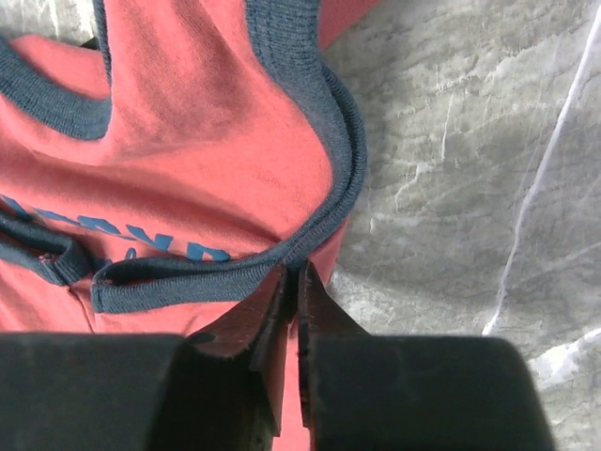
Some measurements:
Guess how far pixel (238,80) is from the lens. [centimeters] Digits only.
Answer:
12.2
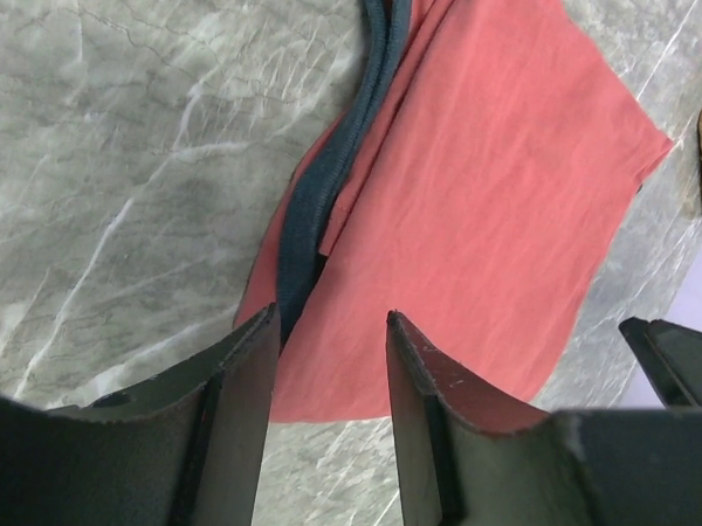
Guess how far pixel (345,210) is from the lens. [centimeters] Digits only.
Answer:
18.6
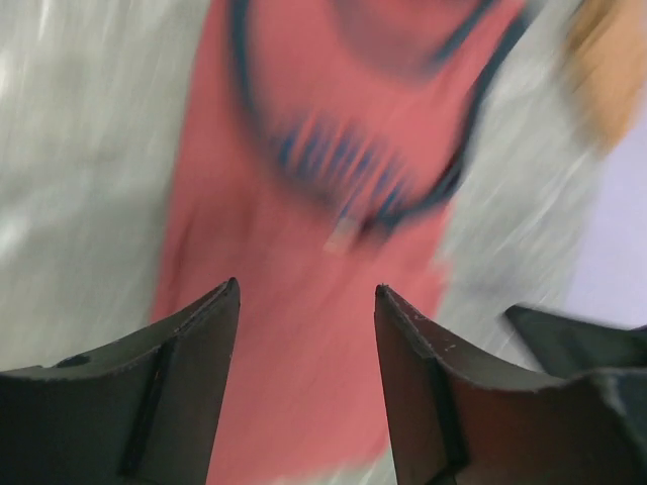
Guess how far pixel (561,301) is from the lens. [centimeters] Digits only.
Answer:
65.6
